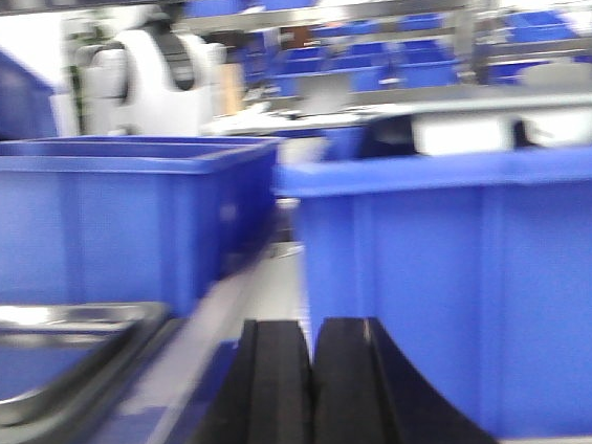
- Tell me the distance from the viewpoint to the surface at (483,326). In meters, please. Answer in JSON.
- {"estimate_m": 0.283}
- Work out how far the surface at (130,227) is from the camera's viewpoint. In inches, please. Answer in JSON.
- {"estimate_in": 20.8}
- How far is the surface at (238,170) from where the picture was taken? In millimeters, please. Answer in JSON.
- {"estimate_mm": 680}
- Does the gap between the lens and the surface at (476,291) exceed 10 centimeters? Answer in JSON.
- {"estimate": true}
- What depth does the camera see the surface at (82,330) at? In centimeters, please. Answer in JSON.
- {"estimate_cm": 50.6}
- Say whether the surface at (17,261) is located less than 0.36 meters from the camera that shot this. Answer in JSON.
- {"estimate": false}
